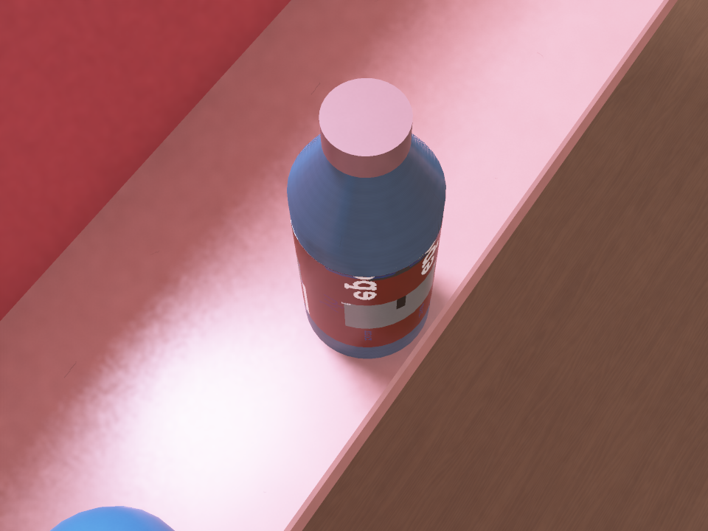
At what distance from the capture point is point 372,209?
311mm

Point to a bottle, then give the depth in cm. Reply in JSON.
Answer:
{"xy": [366, 221], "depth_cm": 31.4}

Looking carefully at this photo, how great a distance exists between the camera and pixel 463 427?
48.17 inches

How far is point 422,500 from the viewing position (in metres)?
1.183

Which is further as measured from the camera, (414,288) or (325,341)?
(325,341)

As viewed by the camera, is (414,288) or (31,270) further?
(31,270)

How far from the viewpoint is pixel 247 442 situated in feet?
1.313

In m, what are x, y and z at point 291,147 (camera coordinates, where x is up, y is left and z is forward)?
(0.060, 0.031, 0.465)

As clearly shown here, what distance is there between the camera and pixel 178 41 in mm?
432

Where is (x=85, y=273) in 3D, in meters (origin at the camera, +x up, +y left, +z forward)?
(-0.004, 0.127, 0.436)

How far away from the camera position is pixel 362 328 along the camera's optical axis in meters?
0.382

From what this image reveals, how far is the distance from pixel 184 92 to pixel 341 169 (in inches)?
7.38

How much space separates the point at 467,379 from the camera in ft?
4.107

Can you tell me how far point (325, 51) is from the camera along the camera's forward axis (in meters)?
0.490

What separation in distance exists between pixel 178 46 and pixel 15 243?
0.385 ft

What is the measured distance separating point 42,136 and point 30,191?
27mm

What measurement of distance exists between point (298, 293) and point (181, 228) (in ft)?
0.218

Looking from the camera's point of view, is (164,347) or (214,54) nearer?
(164,347)
